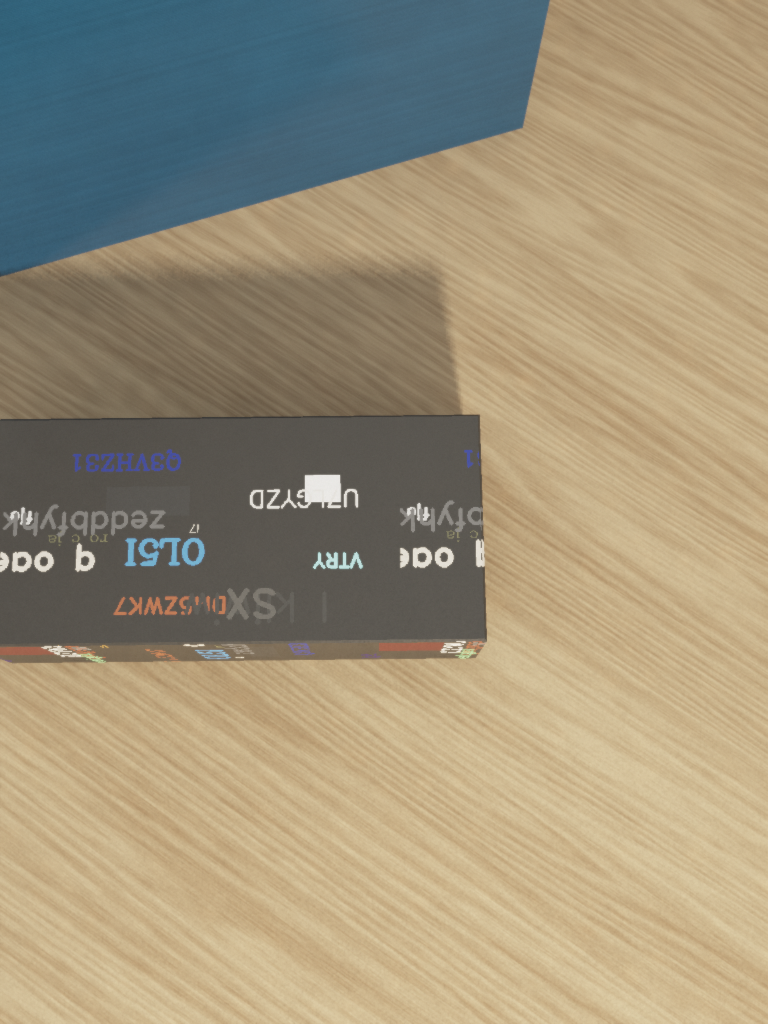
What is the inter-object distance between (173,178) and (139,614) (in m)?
0.167

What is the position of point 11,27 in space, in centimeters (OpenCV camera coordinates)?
(-10.7, -14.0, 33.3)

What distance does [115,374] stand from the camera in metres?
0.451

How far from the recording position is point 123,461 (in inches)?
15.39

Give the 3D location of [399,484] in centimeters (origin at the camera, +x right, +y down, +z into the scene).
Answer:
(0.5, -0.9, 38.9)

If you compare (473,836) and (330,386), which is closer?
(473,836)

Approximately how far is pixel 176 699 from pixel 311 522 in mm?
90

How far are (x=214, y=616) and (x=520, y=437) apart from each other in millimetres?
142

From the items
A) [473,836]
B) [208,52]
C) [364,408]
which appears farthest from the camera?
[364,408]

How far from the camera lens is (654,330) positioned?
456 mm

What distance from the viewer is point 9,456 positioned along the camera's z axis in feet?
1.284

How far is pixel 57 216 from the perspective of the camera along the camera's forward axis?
0.432m

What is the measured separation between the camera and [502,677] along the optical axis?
0.423m

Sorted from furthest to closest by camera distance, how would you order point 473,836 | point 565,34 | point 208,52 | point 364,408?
point 565,34, point 364,408, point 473,836, point 208,52

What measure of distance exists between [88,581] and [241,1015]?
158 millimetres

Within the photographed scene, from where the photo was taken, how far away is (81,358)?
45.3 cm

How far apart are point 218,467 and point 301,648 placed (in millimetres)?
67

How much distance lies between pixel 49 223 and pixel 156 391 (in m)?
0.074

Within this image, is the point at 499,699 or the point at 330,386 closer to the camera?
the point at 499,699

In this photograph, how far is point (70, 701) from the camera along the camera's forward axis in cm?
42.1

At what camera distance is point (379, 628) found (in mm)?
378

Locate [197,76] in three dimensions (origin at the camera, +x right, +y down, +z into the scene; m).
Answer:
(-0.061, -0.143, 0.380)
